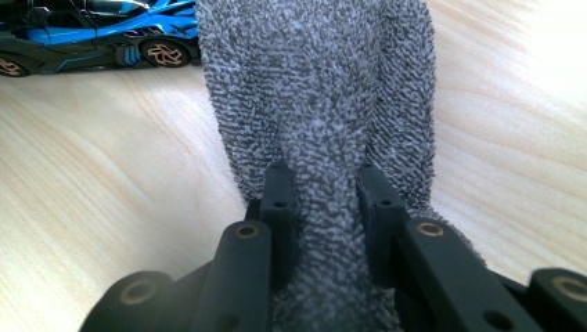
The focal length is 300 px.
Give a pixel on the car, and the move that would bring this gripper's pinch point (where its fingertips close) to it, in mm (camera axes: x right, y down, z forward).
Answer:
(89, 35), offset (-107, -69, 31)

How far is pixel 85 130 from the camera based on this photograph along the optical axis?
0.155 metres

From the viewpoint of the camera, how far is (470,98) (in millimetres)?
147

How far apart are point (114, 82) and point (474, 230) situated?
0.193m

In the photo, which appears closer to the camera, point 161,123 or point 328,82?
point 328,82

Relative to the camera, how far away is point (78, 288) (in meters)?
0.132

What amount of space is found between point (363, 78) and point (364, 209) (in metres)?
0.042

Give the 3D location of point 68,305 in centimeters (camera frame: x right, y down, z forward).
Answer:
(-9.8, 6.1, 13.0)

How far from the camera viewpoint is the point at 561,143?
137 millimetres

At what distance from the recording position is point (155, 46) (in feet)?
0.481

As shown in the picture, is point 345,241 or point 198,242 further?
point 198,242

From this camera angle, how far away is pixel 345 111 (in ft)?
0.304

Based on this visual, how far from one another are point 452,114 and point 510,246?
64 mm

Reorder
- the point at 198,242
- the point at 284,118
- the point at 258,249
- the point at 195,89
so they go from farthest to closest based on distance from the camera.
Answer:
1. the point at 195,89
2. the point at 198,242
3. the point at 284,118
4. the point at 258,249

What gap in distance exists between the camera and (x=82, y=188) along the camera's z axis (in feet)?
0.478

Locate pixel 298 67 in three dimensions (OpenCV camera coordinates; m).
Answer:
(0.002, -0.031, 0.094)

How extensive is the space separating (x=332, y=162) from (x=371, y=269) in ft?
0.102

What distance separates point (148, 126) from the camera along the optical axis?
0.504 feet
